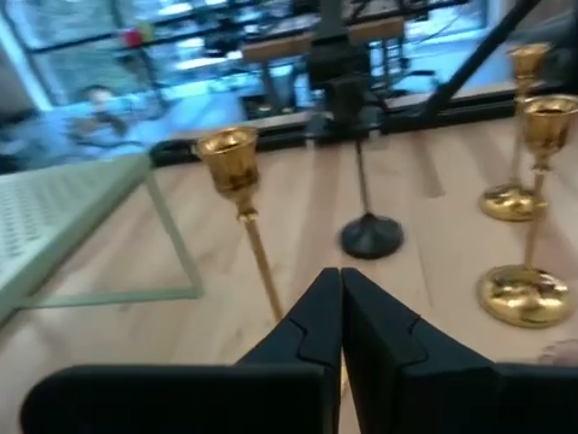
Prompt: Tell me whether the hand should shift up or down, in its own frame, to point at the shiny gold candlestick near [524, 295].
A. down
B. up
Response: A

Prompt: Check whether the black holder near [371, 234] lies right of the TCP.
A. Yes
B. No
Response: A

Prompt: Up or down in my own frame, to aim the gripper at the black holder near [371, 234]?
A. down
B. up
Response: A

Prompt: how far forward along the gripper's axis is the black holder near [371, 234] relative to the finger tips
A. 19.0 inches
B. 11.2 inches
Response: B

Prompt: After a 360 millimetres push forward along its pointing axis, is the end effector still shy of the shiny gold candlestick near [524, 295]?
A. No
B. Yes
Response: A

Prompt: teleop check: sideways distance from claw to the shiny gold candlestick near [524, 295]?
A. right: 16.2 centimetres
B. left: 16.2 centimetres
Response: A

